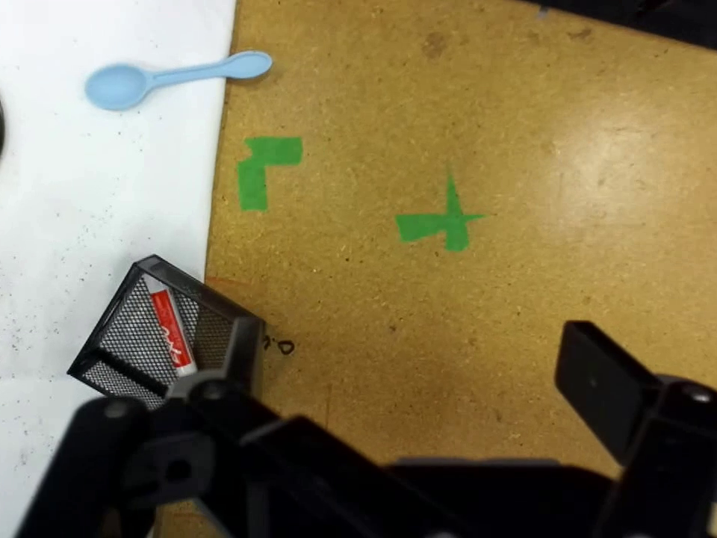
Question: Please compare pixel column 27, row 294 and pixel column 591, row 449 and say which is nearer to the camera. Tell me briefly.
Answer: Pixel column 27, row 294, I think.

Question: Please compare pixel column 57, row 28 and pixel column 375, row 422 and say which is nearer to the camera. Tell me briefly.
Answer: Pixel column 57, row 28, I think.

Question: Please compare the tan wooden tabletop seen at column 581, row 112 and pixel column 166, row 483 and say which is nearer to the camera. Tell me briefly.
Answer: Pixel column 166, row 483, I think.

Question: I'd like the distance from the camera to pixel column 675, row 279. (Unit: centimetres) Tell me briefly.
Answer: Around 49.8 centimetres.

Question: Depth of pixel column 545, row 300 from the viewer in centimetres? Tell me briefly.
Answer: Around 48.6 centimetres.

